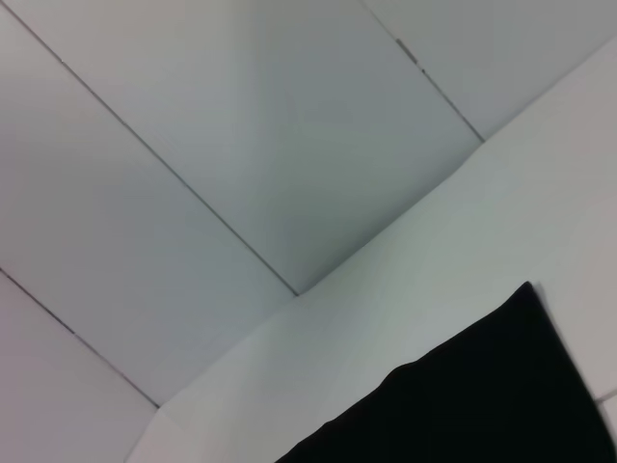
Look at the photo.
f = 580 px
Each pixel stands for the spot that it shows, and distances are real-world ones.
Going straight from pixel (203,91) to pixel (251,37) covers 108 millimeters.
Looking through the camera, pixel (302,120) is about 871 millimeters away.
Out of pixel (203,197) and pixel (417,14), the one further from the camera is pixel (203,197).
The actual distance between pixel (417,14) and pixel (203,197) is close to 423 millimeters.
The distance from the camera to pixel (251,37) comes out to 833 millimeters.
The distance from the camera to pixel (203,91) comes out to 873 millimeters.
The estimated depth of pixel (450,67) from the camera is 821 millimeters.
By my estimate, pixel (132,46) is 861 millimeters from the camera.
